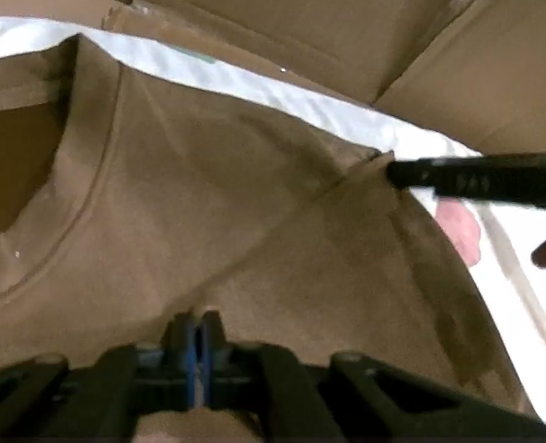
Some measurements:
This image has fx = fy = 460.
Query: What distance separates the point at 93,341 from the camera?
(A) 30cm (B) 6cm (C) 14cm
Result: C
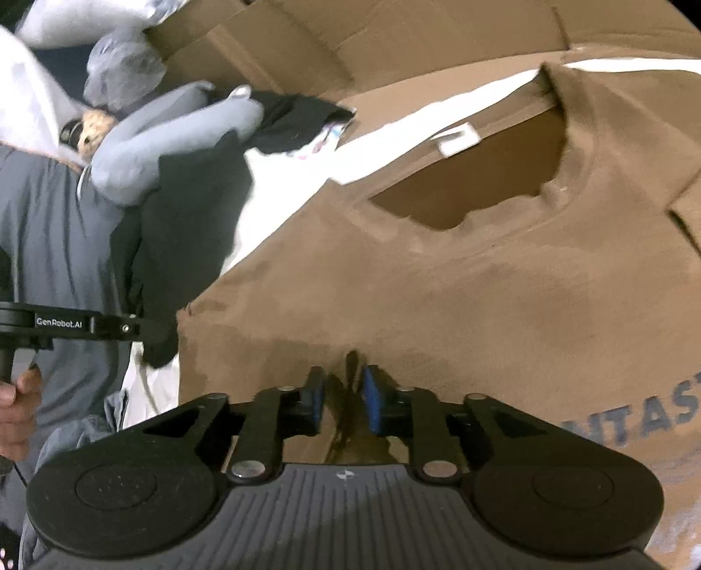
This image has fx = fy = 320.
Query: What distance separates the point at 438,307 from the camera?
(A) 15cm (B) 31cm (C) 3cm (D) 7cm
Result: A
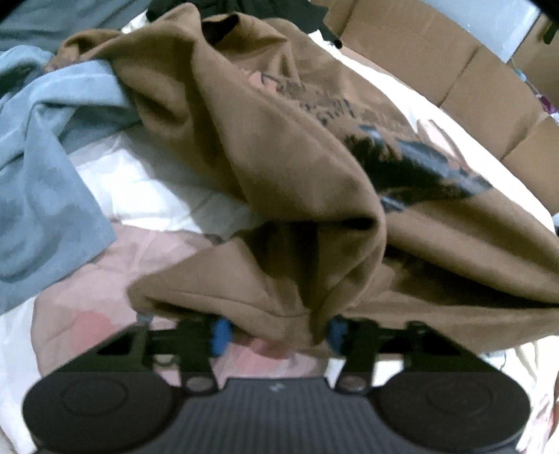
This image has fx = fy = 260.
Query: What distance separates the point at 74,231 from the camera?
(A) 6cm (B) 14cm
Result: B
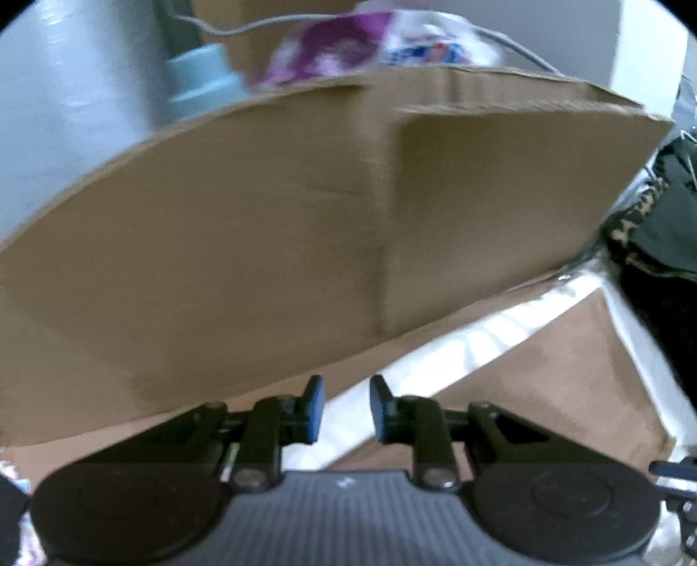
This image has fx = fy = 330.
Query: What distance separates the point at 616,311 from the camera?
(A) 15cm (B) 23cm
Result: B
